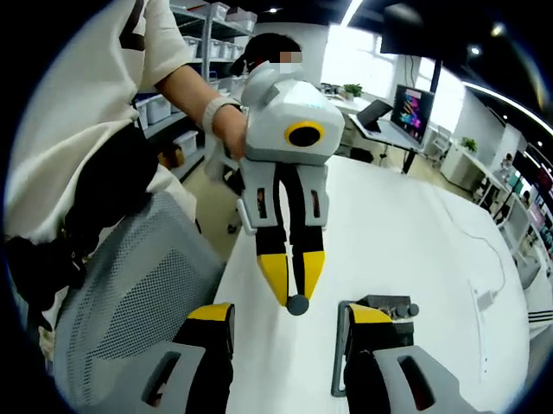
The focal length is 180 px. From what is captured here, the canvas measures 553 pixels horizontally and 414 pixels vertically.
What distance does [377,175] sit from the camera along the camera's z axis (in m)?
0.55

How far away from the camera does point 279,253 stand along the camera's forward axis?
144 millimetres

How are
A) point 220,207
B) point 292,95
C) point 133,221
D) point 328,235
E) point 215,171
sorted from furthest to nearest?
1. point 220,207
2. point 215,171
3. point 328,235
4. point 133,221
5. point 292,95

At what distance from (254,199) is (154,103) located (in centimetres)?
154.7

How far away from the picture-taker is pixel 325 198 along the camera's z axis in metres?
0.17

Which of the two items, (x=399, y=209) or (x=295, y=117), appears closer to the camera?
(x=295, y=117)

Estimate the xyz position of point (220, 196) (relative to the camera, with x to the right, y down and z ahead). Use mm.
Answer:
(-565, -196, 1532)

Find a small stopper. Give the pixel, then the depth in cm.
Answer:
[298,304], 13.5 cm

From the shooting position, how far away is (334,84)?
10.238 ft

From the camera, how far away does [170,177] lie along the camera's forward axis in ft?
0.73

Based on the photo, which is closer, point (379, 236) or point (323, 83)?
point (379, 236)

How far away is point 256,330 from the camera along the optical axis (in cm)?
21.3

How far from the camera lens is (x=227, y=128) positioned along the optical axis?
0.19m

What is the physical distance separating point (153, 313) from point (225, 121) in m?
0.27

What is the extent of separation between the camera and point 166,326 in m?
0.18

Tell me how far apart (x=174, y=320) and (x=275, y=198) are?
0.730ft

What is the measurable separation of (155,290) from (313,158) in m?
0.24

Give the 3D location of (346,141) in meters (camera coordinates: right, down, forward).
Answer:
(1.102, -1.388, 2.934)
